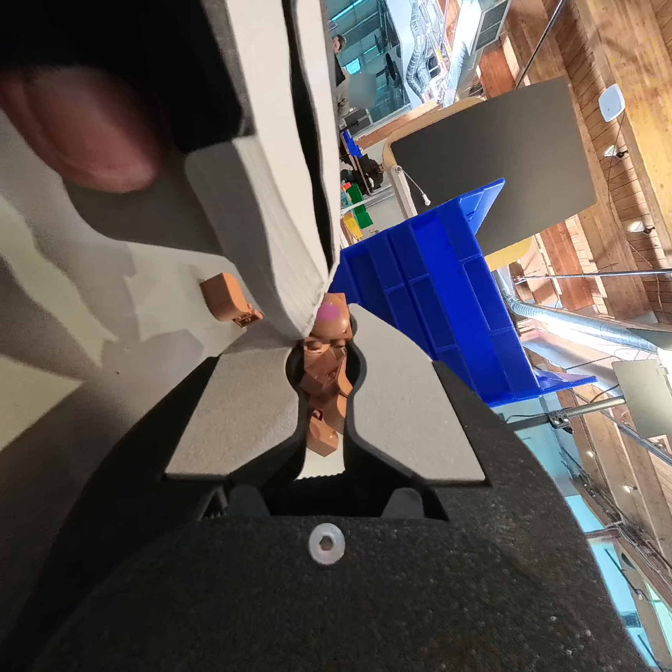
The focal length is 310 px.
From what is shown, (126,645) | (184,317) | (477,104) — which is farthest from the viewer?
(477,104)

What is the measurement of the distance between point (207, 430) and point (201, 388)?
1.5 centimetres

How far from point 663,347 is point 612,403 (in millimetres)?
153

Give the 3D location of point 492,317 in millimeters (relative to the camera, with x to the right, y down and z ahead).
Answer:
(147, -18, 300)

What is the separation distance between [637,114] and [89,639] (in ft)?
13.55

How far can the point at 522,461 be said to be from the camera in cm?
7.0

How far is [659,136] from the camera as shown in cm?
265.6

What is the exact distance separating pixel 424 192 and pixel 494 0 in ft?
14.13

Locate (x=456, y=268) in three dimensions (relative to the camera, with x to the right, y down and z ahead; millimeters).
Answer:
(118, -68, 311)

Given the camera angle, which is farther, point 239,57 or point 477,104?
point 477,104

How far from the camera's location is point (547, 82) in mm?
656

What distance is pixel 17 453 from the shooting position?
7.9 centimetres

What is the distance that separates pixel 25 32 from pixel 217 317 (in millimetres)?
136

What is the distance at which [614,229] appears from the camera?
150.81 inches

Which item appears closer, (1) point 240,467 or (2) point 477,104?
(1) point 240,467

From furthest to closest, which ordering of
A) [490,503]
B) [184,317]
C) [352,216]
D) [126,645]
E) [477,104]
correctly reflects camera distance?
[352,216] > [477,104] > [184,317] > [490,503] > [126,645]

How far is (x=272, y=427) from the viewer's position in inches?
2.89

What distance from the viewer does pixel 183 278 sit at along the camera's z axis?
0.526 feet

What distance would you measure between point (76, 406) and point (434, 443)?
10.6 cm

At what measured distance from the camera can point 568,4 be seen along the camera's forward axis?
3.31 m

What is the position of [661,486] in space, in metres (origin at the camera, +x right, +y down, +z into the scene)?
(5.038, 2.332, 5.080)

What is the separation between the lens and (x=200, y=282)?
0.17 metres

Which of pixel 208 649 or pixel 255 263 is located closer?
pixel 208 649
